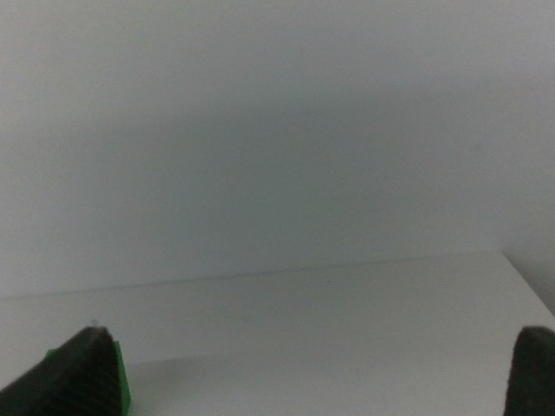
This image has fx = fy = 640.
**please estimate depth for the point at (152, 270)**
about 66.0cm

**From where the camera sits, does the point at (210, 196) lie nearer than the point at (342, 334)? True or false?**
false

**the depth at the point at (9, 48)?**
about 57.6cm

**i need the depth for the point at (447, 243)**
about 65.7cm

